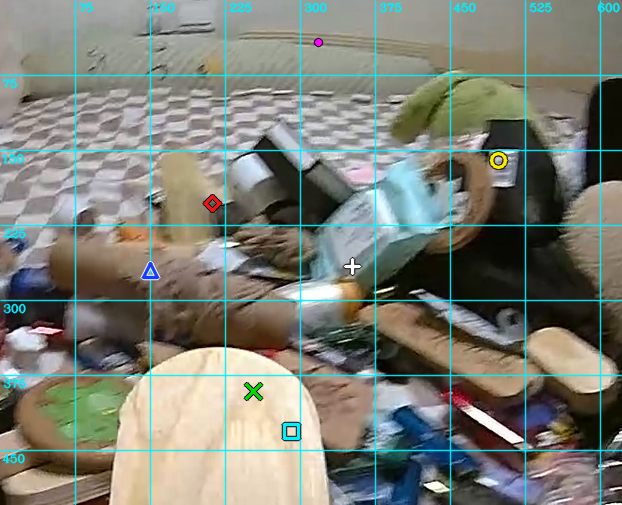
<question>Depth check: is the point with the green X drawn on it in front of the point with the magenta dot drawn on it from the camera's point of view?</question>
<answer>Yes</answer>
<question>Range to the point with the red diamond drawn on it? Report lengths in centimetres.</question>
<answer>Approx. 59.0 cm</answer>
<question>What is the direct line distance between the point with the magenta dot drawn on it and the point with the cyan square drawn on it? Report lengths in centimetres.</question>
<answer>Approx. 125.6 cm</answer>
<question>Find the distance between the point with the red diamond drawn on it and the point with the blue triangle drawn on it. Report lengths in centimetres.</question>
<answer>Approx. 19.3 cm</answer>
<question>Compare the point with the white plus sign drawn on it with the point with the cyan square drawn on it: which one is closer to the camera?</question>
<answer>The point with the cyan square drawn on it</answer>
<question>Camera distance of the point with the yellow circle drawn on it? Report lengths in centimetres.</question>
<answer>Approx. 48.4 cm</answer>
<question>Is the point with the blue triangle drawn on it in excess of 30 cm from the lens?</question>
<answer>Yes</answer>
